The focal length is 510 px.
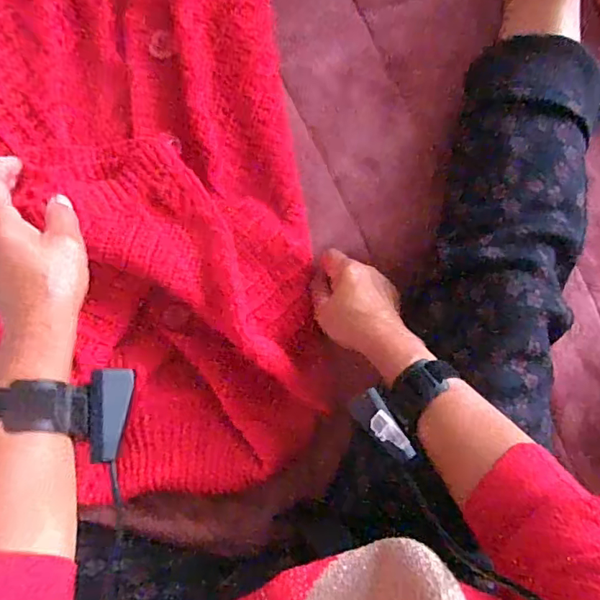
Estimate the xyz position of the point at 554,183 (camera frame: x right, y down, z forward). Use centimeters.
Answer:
(23.2, -10.5, 44.3)

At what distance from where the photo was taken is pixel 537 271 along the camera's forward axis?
426 mm

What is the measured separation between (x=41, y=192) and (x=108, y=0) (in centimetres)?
19.2

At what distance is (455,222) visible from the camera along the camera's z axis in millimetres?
459

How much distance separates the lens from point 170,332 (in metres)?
0.519

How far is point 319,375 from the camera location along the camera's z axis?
1.682 ft

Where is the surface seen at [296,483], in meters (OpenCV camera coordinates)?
(-0.002, 0.184, 0.502)

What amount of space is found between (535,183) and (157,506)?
467mm

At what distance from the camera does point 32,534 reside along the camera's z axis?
339mm

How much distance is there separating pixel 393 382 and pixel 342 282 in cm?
10.7

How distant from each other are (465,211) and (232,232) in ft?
0.718

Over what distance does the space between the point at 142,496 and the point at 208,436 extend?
0.266 ft

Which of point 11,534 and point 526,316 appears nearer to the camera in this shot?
point 11,534

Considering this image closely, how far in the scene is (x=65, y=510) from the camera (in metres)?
0.367

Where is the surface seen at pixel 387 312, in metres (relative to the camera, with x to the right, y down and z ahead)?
(0.082, 0.012, 0.458)

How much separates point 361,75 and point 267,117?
117 millimetres

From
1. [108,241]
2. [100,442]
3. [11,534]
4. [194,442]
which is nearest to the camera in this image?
[11,534]

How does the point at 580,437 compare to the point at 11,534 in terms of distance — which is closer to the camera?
the point at 11,534

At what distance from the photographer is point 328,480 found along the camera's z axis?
0.500 m

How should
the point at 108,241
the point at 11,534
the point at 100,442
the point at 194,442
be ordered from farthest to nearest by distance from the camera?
the point at 194,442 → the point at 108,241 → the point at 100,442 → the point at 11,534

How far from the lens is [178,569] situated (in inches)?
18.92

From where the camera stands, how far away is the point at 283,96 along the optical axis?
51.4cm
